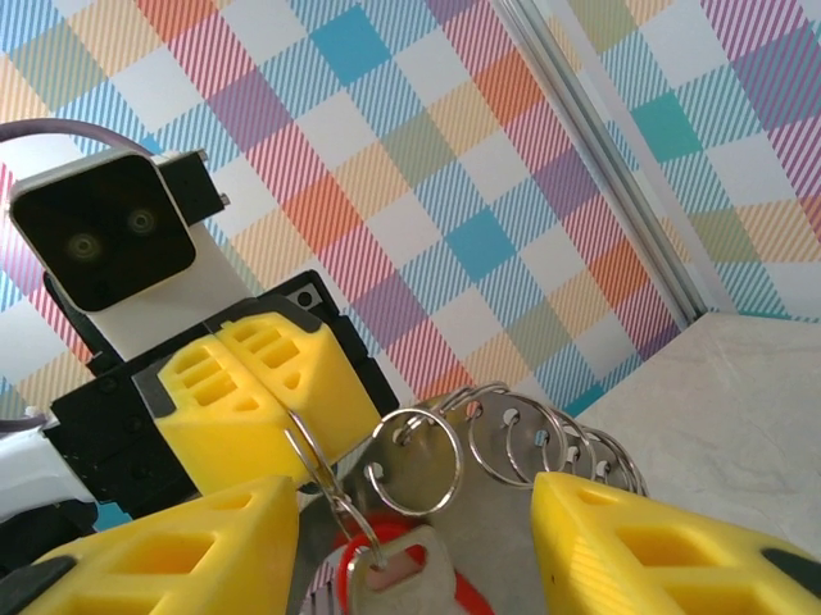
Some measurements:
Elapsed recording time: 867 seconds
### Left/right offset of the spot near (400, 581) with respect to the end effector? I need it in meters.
0.002 metres to the left

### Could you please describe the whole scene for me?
Yellow gripper fingers reach in from the bottom corners, while another robot arm with a yellow gripper and a black camera-like module is on the left. Between them is a curved grey metal piece with holes and silver rings, along with a silver flat piece and something red. Behind are a multicoloured checked wall and a pale surface on the right.

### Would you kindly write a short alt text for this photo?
Yellow robot gripper fingers near a metal piece with a row of rings, in front of a colourful checked wall.

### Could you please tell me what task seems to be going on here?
Robot grippers appear to be handling a metal ring with a tag-like or key-like piece near a holder lined with rings.

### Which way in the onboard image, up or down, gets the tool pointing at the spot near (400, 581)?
down

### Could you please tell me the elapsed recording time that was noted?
867 seconds

